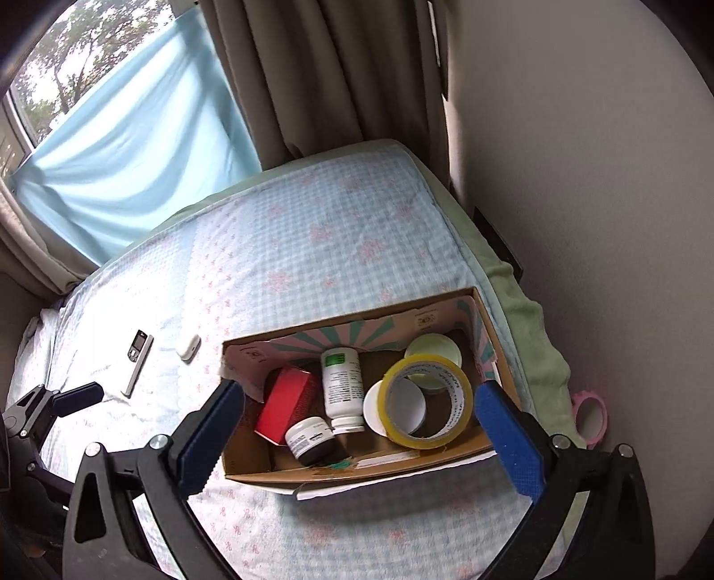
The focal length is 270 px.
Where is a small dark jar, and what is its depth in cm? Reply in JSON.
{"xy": [310, 440], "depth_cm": 28.1}
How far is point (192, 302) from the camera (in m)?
0.500
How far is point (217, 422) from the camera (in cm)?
8.3
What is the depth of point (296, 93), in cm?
54.6
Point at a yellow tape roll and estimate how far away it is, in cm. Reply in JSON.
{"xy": [467, 411], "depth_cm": 23.5}
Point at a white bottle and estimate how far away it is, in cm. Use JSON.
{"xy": [342, 384], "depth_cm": 31.6}
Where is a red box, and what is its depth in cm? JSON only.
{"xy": [286, 402], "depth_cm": 32.1}
